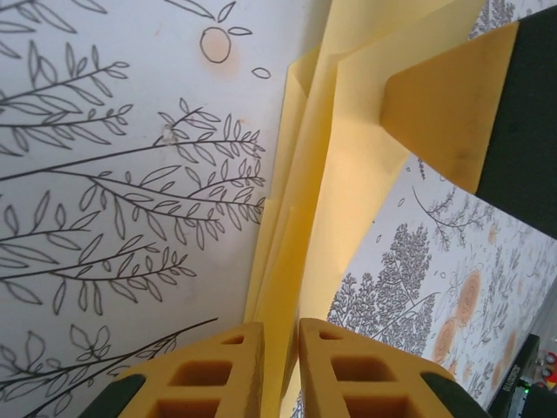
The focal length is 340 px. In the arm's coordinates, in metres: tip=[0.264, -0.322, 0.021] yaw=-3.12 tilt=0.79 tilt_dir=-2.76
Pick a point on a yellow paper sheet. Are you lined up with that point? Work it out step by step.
Yellow paper sheet: at (366, 160)
Where the gripper would land, going straight down: (261, 325)
Error right in the picture: about 0.050 m
Error up in the picture: about 0.045 m
Picture right, in the arm's axes = (cos(yaw), sin(yaw)) = (cos(-3.12), sin(-3.12)) = (-1.000, -0.022)
Picture up, in the arm's axes = (-sin(yaw), cos(yaw)) = (0.022, -1.000)
Move = error right * picture right + error up * picture up = 0.050 * (-1.000, -0.022) + 0.045 * (0.022, -1.000) = (-0.049, -0.046) m
New position = tip + move = (0.264, -0.322) + (-0.049, -0.046) = (0.215, -0.368) m
Distance to move = sqrt((-0.049)^2 + (-0.046)^2) = 0.067 m
Lined up (within 0.02 m)? 0.067 >= 0.02, so no
